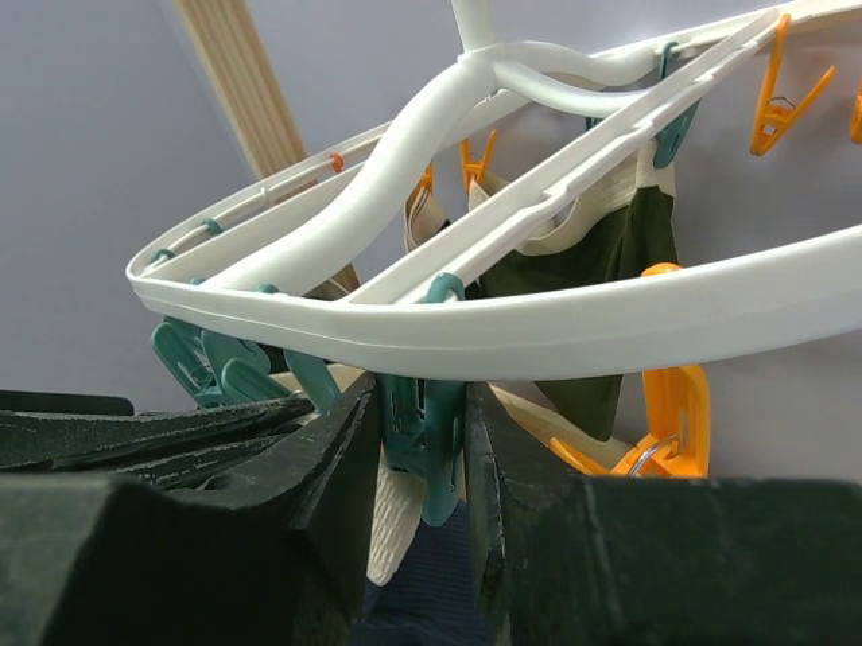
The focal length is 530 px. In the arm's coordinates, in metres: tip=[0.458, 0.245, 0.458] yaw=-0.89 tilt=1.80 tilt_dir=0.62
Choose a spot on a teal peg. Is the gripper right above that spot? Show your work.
Teal peg: at (433, 451)
Where the gripper would land: (422, 385)
Error right in the picture ≈ 0.002 m
Error up in the picture ≈ -0.018 m
Picture right, in the arm's axes = (cos(yaw), sin(yaw)) = (cos(-0.89), sin(-0.89)) = (0.629, -0.777)
Picture up, in the arm's axes = (-sin(yaw), cos(yaw)) = (0.777, 0.629)
Move = error right * picture right + error up * picture up = 0.002 * (0.629, -0.777) + (-0.018) * (0.777, 0.629) = (-0.013, -0.013) m
New position = tip + move = (0.458, 0.245) + (-0.013, -0.013) = (0.445, 0.232) m
Distance to move = sqrt((-0.013)^2 + (-0.013)^2) = 0.018 m
Lined up (within 0.02 m)? 0.018 < 0.02, so yes
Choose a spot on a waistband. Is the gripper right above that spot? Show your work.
Waistband: at (391, 532)
Where the gripper would land: (422, 385)
Error right in the picture ≈ -0.018 m
Error up in the picture ≈ -0.021 m
Picture right, in the arm's axes = (cos(yaw), sin(yaw)) = (cos(-0.89), sin(-0.89)) = (0.629, -0.777)
Picture up, in the arm's axes = (-sin(yaw), cos(yaw)) = (0.777, 0.629)
Move = error right * picture right + error up * picture up = -0.018 * (0.629, -0.777) + (-0.021) * (0.777, 0.629) = (-0.028, 0.001) m
New position = tip + move = (0.458, 0.245) + (-0.028, 0.001) = (0.430, 0.246) m
Distance to move = sqrt((-0.028)^2 + 0.001^2) = 0.028 m
Lined up (within 0.02 m)? 0.028 >= 0.02, so no
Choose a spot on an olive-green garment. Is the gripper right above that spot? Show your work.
Olive-green garment: at (591, 269)
Where the gripper would land: (422, 385)
Error right in the picture ≈ 0.092 m
Error up in the picture ≈ 0.273 m
Picture right, in the arm's axes = (cos(yaw), sin(yaw)) = (cos(-0.89), sin(-0.89)) = (0.629, -0.777)
Picture up, in the arm's axes = (-sin(yaw), cos(yaw)) = (0.777, 0.629)
Move = error right * picture right + error up * picture up = 0.092 * (0.629, -0.777) + 0.273 * (0.777, 0.629) = (0.270, 0.100) m
New position = tip + move = (0.458, 0.245) + (0.270, 0.100) = (0.728, 0.345) m
Distance to move = sqrt(0.270^2 + 0.100^2) = 0.288 m
Lined up (within 0.02 m)? 0.288 >= 0.02, so no
